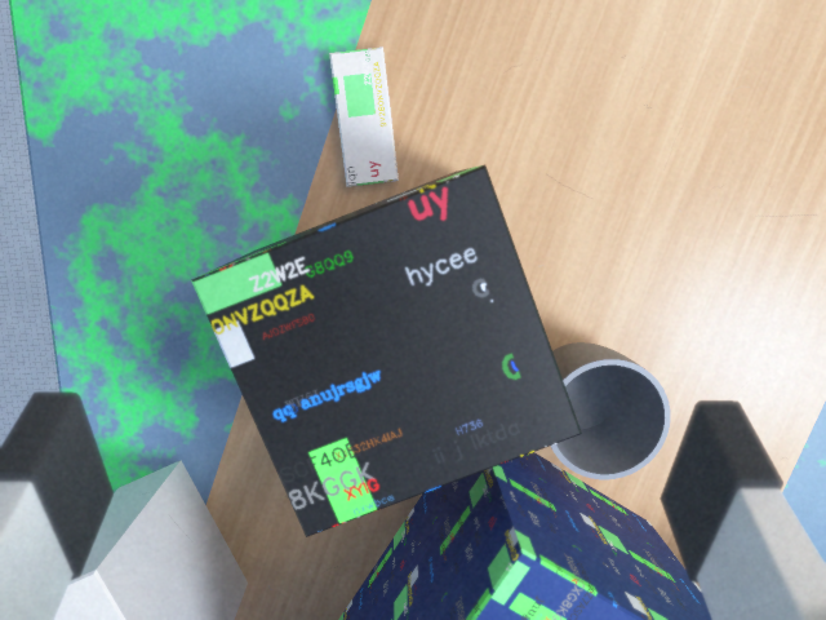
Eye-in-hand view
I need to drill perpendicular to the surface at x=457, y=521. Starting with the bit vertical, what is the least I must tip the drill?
Around 90 degrees
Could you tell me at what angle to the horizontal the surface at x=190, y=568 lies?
Around 90 degrees
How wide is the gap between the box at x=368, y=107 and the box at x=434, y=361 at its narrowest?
Around 0.2 inches
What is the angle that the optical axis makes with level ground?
Around 80 degrees
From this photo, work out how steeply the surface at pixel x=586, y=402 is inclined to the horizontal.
Around 0 degrees
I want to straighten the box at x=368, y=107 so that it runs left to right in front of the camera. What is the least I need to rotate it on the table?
Around 83 degrees
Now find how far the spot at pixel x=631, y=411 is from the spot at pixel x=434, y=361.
Around 5.1 inches
